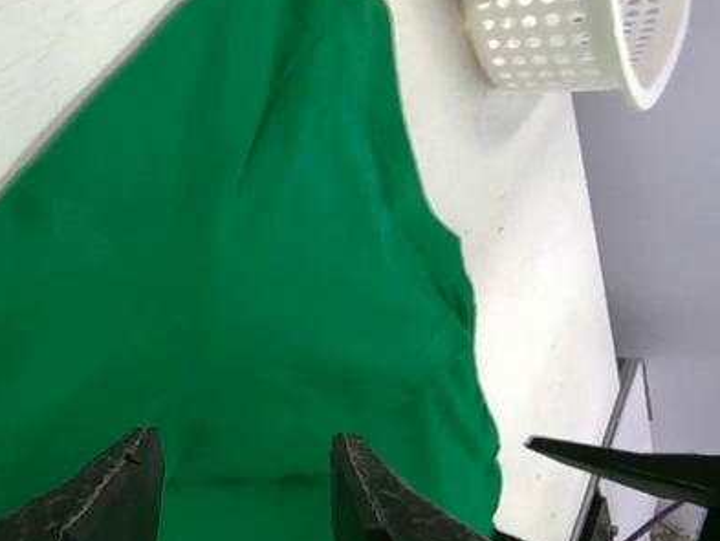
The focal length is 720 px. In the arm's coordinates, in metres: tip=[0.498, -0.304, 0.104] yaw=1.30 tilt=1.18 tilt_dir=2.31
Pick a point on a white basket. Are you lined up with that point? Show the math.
White basket: at (579, 2)
Where the gripper would land if lowered vertically: (42, 431)
Offset right in the picture ~ 0.256 m
Offset up in the picture ~ 0.202 m
Picture right, in the arm's axes = (cos(yaw), sin(yaw)) = (cos(1.30), sin(1.30)) = (0.267, 0.964)
Picture up, in the arm's axes = (-sin(yaw), cos(yaw)) = (-0.964, 0.267)
Move = offset right * picture right + offset up * picture up = 0.256 * (0.267, 0.964) + 0.202 * (-0.964, 0.267) = (-0.126, 0.301) m
Goal = tip + move = (0.498, -0.304) + (-0.126, 0.301) = (0.372, -0.003) m
Distance to move = sqrt((-0.126)**2 + 0.301**2) = 0.326 m
Lined up (within 0.02 m)? 0.326 >= 0.02, so no
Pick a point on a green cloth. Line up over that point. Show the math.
Green cloth: at (224, 268)
Where the gripper would land if lowered vertically: (42, 431)
Offset right in the picture ~ 0.069 m
Offset up in the picture ~ 0.052 m
Picture right, in the arm's axes = (cos(yaw), sin(yaw)) = (cos(1.30), sin(1.30)) = (0.267, 0.964)
Picture up, in the arm's axes = (-sin(yaw), cos(yaw)) = (-0.964, 0.267)
Move = offset right * picture right + offset up * picture up = 0.069 * (0.267, 0.964) + 0.052 * (-0.964, 0.267) = (-0.032, 0.080) m
Goal = tip + move = (0.498, -0.304) + (-0.032, 0.080) = (0.466, -0.224) m
Distance to move = sqrt((-0.032)**2 + 0.080**2) = 0.086 m
Lined up to begin with (within 0.02 m)? 0.086 >= 0.02, so no
